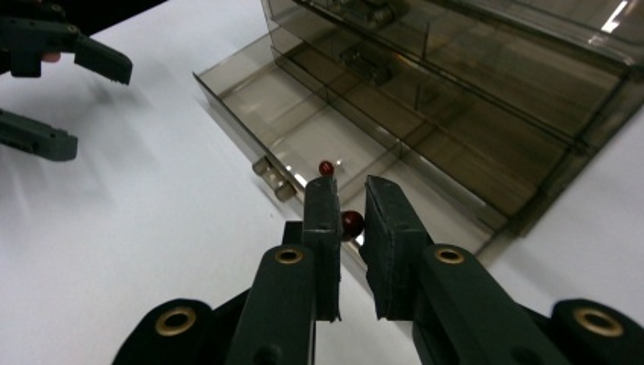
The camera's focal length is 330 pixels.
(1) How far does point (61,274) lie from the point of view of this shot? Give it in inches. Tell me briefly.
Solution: The z-distance from the camera to point (61,274) is 7.9 inches.
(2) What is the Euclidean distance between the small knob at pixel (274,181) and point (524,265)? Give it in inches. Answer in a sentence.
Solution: The segment joining the small knob at pixel (274,181) and point (524,265) has a length of 5.6 inches.
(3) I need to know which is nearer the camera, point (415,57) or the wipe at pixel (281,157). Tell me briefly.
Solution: This photo doesn't show any wipe.
